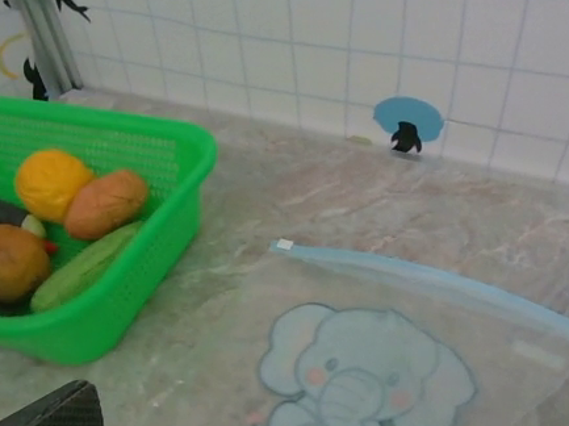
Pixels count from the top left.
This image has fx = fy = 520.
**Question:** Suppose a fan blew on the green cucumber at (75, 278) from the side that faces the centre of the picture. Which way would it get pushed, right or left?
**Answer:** left

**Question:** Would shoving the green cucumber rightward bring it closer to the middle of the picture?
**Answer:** yes

